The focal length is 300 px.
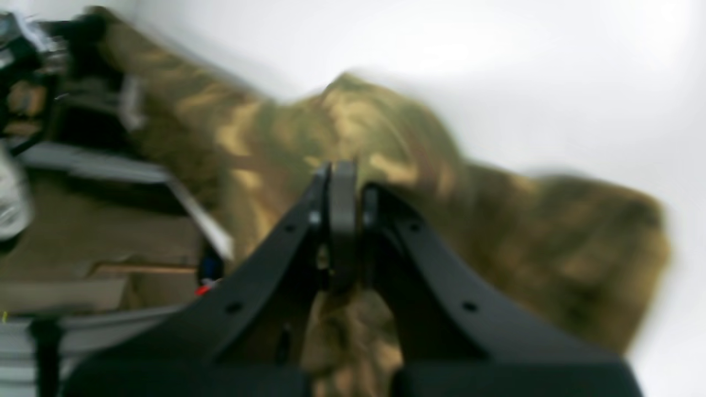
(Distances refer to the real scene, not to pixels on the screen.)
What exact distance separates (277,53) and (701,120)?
0.323 m

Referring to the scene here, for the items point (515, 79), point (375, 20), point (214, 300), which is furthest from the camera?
point (375, 20)

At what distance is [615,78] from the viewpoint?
144 millimetres

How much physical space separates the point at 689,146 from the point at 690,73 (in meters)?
0.032

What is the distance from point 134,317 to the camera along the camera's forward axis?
0.290 m

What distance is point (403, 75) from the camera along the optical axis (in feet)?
0.719

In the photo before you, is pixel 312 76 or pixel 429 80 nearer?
pixel 429 80

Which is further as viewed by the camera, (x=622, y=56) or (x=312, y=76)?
(x=312, y=76)

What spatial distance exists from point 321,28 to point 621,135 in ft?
0.801

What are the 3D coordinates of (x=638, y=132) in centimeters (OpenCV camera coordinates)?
(13.2, -3.1, 13.8)

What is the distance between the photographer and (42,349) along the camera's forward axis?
0.234 m

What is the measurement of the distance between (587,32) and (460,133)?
0.078 metres

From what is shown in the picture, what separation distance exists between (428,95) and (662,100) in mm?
117

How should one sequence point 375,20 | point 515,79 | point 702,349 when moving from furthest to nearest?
point 375,20 → point 515,79 → point 702,349

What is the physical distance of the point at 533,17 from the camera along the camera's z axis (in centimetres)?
16.9

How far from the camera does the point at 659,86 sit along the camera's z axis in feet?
0.440

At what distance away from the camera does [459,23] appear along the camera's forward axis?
0.195 metres

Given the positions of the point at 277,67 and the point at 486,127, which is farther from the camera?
the point at 277,67

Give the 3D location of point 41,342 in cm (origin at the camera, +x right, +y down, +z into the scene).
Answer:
(-25.0, 11.5, 23.6)

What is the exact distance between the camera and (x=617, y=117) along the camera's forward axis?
143 millimetres

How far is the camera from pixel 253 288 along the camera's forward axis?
63mm

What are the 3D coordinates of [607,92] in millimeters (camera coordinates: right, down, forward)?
(123, -52, 146)
